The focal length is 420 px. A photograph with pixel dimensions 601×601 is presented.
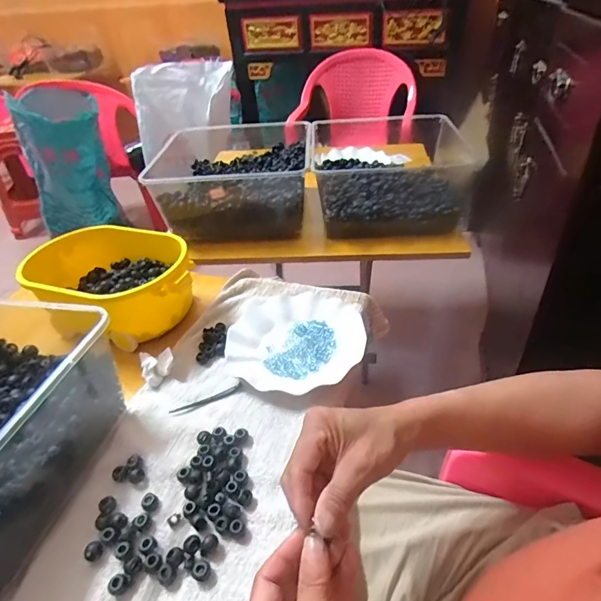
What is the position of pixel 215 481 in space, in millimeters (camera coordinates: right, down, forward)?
(-86, 184, 428)

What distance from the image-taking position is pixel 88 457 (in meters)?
0.453

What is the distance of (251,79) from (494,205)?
45.33 inches

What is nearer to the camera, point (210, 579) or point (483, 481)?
point (210, 579)

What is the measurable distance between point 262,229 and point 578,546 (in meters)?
0.743

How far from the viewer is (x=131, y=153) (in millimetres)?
1833

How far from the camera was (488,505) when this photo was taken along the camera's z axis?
42.7 cm

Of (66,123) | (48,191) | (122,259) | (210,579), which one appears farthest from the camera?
(48,191)

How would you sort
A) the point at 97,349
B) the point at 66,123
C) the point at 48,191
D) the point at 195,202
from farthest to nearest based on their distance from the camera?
the point at 48,191 → the point at 66,123 → the point at 195,202 → the point at 97,349

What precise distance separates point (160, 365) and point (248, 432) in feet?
0.502

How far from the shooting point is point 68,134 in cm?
138.1

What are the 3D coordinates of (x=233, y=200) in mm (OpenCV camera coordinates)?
(-122, -183, 776)

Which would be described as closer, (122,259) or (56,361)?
(56,361)

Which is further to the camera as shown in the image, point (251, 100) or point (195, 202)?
point (251, 100)

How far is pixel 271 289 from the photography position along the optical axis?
2.248ft

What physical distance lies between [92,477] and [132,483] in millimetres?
40

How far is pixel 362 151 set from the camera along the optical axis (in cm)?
109.2

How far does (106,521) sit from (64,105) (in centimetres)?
145.0

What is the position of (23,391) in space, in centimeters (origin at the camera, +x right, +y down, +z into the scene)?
(-29.3, 9.7, 46.0)

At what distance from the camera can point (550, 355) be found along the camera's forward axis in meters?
0.785

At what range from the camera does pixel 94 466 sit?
1.469ft

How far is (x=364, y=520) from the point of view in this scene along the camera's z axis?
0.455 meters

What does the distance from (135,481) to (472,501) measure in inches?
14.00
